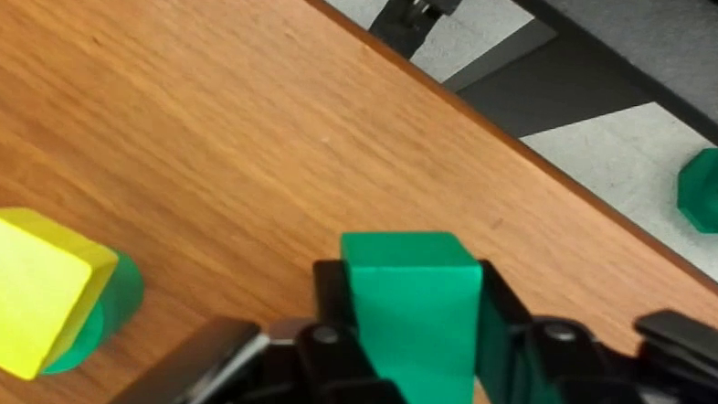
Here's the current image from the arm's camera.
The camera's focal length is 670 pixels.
Prompt: Estimate how far from the lens the green rectangular block at x=413, y=329 is.
Response: 16 centimetres

Prompt: What distance separates the surface at x=248, y=35 from the camera?
Response: 25 centimetres

Prompt: Identify the one closer to the camera: the surface at x=617, y=365 or the surface at x=427, y=239.
Response: the surface at x=617, y=365

